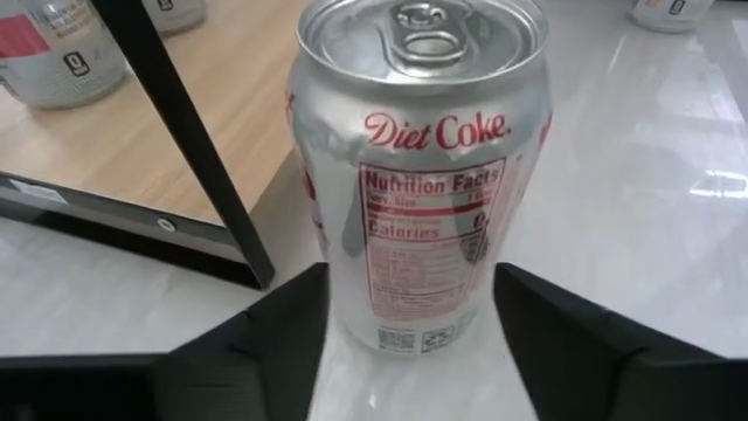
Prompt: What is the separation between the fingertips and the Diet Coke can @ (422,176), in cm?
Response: roughly 3.9 cm

